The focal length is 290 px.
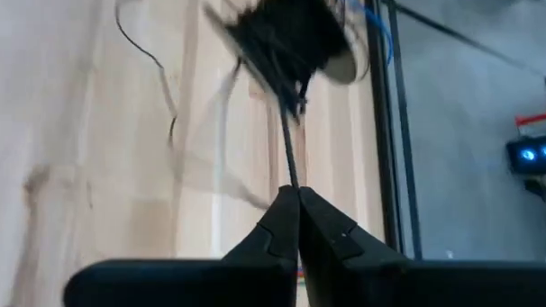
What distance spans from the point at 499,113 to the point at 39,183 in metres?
2.94

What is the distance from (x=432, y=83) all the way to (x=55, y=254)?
7.358 feet

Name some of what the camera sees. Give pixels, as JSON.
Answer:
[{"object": "cords", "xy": [287, 149]}]

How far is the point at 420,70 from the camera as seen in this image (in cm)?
196.0

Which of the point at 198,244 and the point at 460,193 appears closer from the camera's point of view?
the point at 198,244

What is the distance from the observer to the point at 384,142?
46.6 cm

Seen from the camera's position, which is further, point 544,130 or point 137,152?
point 544,130

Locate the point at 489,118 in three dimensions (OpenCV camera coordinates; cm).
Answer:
(169.2, -27.4, 226.9)

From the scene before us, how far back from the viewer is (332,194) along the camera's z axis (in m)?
0.42

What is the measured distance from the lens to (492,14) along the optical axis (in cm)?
258.6

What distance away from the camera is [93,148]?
289 millimetres

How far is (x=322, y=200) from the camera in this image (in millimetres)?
90

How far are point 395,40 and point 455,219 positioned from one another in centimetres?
122.1

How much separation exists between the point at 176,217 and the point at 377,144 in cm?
32.9

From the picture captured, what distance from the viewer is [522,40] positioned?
2757mm

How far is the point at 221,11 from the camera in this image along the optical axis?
386 mm

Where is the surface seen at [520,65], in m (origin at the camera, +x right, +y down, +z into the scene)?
(2.261, -0.807, 2.657)

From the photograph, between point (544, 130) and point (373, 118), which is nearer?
point (373, 118)
